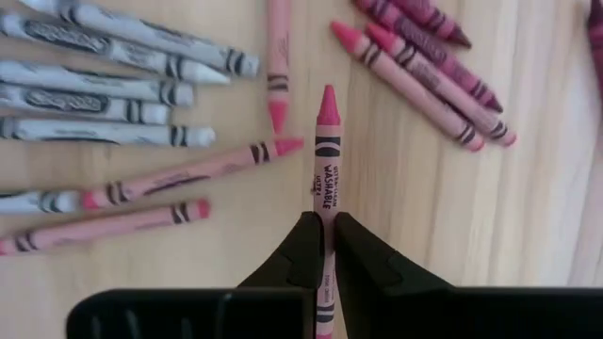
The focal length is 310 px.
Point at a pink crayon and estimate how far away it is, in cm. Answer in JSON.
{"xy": [120, 192], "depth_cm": 12.3}
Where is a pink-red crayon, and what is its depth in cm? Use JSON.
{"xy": [365, 50], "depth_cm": 12.9}
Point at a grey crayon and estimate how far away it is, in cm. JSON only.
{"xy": [205, 48], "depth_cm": 11.9}
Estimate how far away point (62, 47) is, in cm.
11.3
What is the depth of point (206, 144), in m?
0.127
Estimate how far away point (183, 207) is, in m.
0.128
